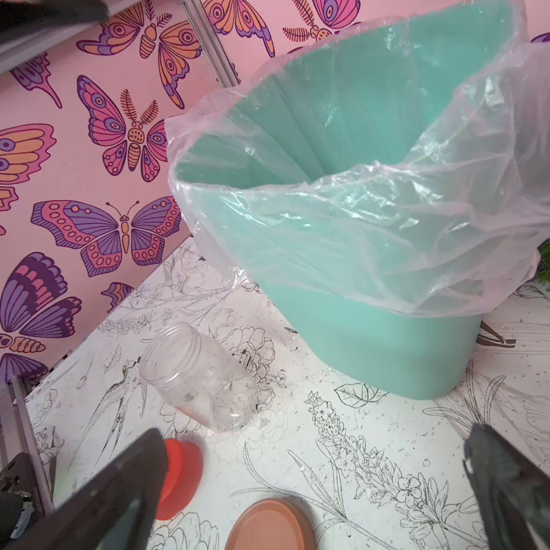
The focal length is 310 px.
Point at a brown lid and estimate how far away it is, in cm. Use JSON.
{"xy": [273, 525], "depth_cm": 27.6}
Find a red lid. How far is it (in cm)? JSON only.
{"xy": [184, 453], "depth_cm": 34.5}
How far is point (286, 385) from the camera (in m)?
0.38
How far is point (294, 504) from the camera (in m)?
0.29
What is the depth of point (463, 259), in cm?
13.9
